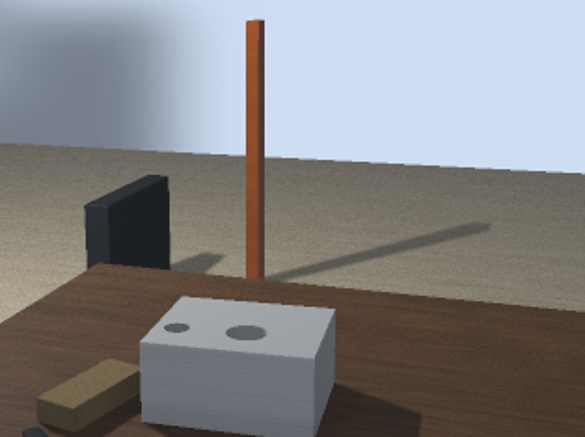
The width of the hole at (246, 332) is 40 mm.
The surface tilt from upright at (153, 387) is 0 deg.
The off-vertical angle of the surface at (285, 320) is 90 deg.
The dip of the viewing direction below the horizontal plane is 14 deg.
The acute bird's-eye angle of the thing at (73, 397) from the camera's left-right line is 63 deg.
